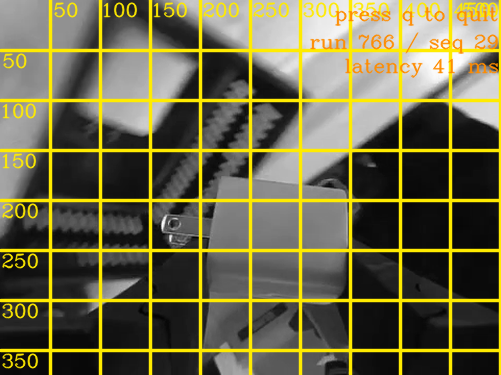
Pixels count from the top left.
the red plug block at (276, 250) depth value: 9.6 centimetres
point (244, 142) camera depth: 21.2 centimetres
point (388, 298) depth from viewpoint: 7.1 centimetres
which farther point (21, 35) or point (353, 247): Point (21, 35)
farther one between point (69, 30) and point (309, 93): Point (309, 93)
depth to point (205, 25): 19.1 centimetres
